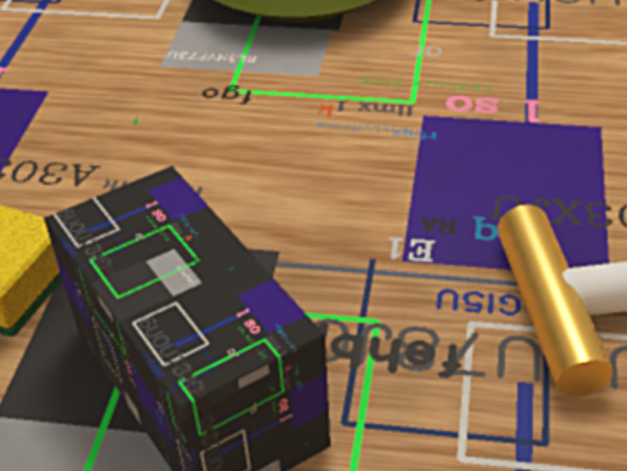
(1) How far does the box at (194, 335) lie from the point of view of this shot?
Solution: Along the camera's viewing axis, the box at (194, 335) is 41.1 centimeters out.
(2) Along the viewing direction, how far away is the point at (108, 285)?
Solution: The point at (108, 285) appears at a camera distance of 43.5 centimeters.
(3) What is the direct line distance between the point at (216, 309) and the box at (194, 335)?
Solution: The real-world distance between the point at (216, 309) and the box at (194, 335) is approximately 1.7 centimeters.
(4) What's the camera depth reading for the point at (495, 346)?
Solution: In camera coordinates, the point at (495, 346) has a depth of 50.2 centimeters.
(5) Which is further off, the point at (580, 126) or the point at (619, 286)?
Solution: Of the point at (580, 126) and the point at (619, 286), the one with the larger depth is the point at (580, 126).
(6) Distance of the point at (216, 309) from the lens?
Solution: The point at (216, 309) lies at roughly 42.1 centimeters from the camera.
